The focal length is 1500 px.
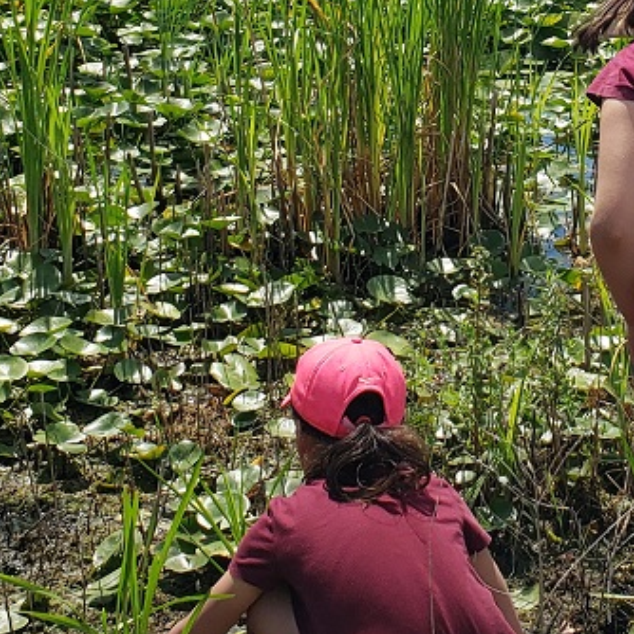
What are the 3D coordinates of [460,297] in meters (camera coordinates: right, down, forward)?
(0.33, -0.05, 3.43)

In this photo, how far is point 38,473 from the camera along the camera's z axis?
9.17ft

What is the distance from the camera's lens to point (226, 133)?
4.06 m

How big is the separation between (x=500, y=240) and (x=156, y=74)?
5.04 feet

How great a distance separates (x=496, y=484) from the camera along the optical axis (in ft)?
8.69

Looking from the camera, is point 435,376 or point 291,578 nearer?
point 291,578

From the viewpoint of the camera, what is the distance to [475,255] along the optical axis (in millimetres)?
3457

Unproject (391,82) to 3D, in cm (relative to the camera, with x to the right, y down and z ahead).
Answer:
(17, -54, 343)

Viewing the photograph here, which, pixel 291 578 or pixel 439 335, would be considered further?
pixel 439 335

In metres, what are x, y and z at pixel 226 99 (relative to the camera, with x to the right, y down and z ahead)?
(-0.22, -0.54, 3.76)

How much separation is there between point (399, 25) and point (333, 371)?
1.70 m

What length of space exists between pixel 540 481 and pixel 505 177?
4.59ft

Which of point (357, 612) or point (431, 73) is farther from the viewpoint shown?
point (431, 73)

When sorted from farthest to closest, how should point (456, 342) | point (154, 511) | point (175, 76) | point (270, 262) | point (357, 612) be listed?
point (175, 76), point (270, 262), point (456, 342), point (154, 511), point (357, 612)

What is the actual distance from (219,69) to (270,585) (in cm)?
194

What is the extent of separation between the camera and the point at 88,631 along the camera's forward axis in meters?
1.58

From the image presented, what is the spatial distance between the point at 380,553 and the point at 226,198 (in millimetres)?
2125

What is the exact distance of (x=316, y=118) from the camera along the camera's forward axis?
354 cm

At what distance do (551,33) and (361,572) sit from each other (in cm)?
407

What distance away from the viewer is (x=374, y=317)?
3.39 meters

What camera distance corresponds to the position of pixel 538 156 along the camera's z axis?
13.5 feet

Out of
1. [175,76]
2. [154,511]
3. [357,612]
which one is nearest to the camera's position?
[357,612]

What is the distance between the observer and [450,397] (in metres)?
2.77
